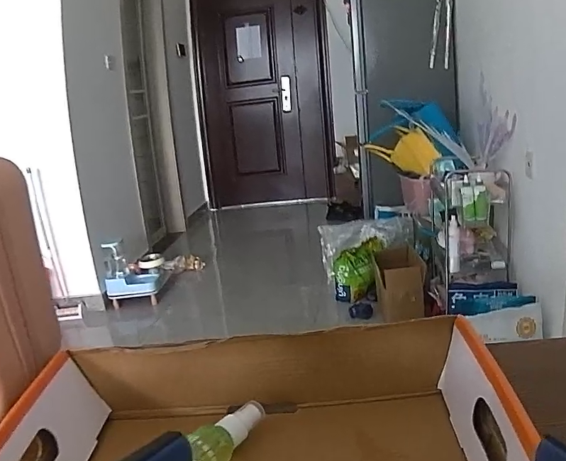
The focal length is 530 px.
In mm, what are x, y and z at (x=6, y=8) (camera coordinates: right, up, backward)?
(-1518, 1238, -2398)

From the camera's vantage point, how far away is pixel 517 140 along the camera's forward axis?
1.738m

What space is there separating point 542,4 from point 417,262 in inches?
47.15

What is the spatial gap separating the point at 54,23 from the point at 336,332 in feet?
8.667

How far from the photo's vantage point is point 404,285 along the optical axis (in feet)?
6.965

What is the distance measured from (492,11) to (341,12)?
2.624 m

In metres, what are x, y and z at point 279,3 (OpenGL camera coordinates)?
(-0.092, 1.996, -4.361)

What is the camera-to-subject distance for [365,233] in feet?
8.793

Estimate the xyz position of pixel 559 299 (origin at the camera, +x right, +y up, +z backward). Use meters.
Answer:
(0.800, -0.184, -1.376)

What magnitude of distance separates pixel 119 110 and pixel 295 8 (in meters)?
1.968

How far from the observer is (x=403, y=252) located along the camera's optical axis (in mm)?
2360

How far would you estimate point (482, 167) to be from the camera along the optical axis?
88.97 inches

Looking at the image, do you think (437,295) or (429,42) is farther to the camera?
(429,42)

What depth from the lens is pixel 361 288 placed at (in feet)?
8.030

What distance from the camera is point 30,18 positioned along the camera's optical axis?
240.7 centimetres

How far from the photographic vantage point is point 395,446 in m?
0.349

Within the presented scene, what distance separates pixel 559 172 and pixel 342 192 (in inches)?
120.57

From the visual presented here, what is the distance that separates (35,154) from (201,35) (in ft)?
7.801

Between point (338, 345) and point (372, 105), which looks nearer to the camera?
point (338, 345)

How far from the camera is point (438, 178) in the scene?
2.020 meters

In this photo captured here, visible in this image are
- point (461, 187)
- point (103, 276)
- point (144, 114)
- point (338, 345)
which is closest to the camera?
point (338, 345)

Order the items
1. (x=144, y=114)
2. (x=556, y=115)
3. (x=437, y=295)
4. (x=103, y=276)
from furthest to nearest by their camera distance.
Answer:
(x=144, y=114) → (x=103, y=276) → (x=437, y=295) → (x=556, y=115)

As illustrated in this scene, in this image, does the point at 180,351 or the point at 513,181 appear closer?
the point at 180,351
